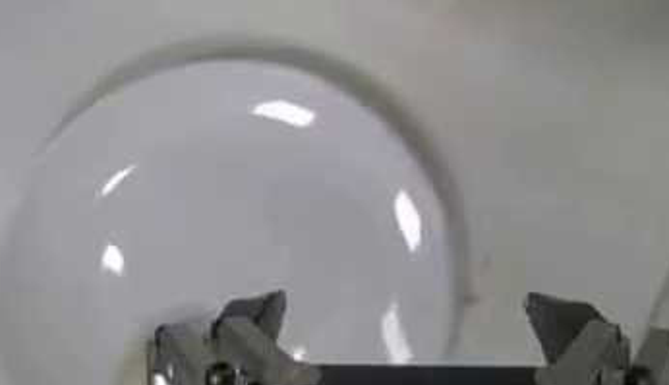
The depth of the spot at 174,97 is 445 millimetres.
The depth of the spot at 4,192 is 455 millimetres.
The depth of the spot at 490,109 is 489 millimetres.
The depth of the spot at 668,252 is 511 millimetres.
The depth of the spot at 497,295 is 496 millimetres.
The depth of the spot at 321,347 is 476 millimetres.
